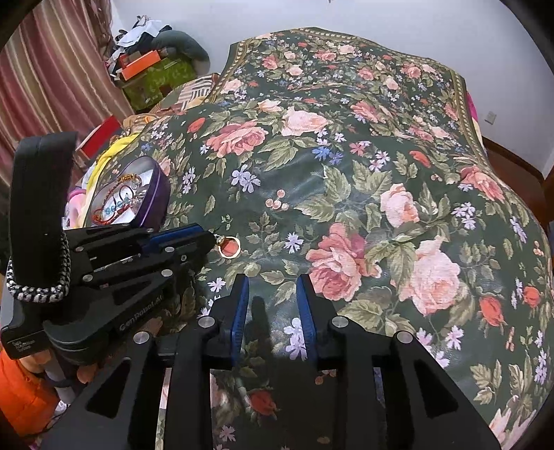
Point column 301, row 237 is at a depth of 6.2 in.
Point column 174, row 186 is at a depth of 8.2 in.
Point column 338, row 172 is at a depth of 6.4 in.
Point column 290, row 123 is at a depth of 8.2 in.
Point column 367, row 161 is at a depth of 6.3 in.
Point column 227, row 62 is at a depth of 19.0 in.
